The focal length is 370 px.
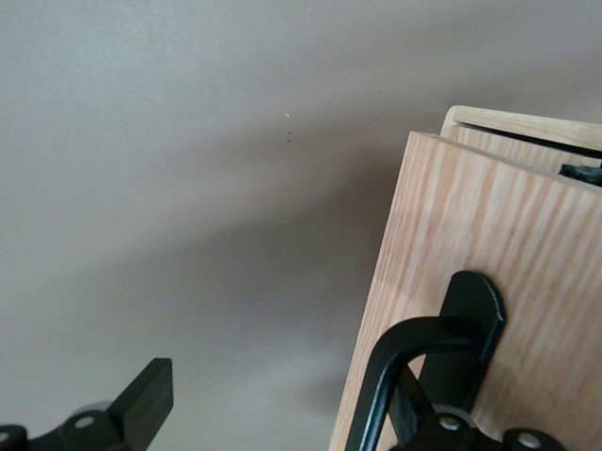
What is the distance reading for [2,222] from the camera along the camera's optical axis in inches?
12.29

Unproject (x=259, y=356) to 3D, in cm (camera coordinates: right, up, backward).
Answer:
(-5.2, -14.8, -42.6)

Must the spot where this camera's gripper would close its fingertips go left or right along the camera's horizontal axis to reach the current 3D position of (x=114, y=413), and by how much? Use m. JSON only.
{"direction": "left", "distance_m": 0.046}

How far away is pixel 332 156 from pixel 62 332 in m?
0.32

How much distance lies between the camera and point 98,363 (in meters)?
0.39

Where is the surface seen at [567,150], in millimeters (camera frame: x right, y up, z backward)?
(169, 51, -233)

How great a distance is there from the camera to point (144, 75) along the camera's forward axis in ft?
0.95

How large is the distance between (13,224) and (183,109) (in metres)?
0.18

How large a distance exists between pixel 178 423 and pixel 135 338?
0.14 m

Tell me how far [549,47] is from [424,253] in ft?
0.99

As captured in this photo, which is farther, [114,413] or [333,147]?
[333,147]

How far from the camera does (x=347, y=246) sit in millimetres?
391

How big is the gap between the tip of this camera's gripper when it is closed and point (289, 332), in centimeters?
26.5

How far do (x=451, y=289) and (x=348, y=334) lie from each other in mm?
300

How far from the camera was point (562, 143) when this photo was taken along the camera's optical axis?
0.23 meters

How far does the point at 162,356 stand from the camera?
1.311 ft

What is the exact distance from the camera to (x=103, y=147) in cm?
30.5

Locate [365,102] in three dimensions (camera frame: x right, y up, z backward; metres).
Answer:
(0.057, 0.118, -0.335)

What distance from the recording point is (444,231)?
173mm

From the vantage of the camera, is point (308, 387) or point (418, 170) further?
point (308, 387)

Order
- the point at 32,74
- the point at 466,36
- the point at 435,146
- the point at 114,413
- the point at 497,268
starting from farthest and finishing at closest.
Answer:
the point at 466,36 → the point at 32,74 → the point at 435,146 → the point at 497,268 → the point at 114,413

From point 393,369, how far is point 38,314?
36.4 cm

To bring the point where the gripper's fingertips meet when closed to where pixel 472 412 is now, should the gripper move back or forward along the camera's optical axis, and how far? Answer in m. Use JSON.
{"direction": "back", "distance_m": 0.020}

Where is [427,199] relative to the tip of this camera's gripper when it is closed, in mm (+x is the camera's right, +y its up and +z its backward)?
(77, 69, -26)

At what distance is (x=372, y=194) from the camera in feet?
1.22

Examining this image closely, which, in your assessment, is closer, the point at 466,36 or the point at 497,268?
the point at 497,268

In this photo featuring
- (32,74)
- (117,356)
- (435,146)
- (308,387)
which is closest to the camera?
(435,146)
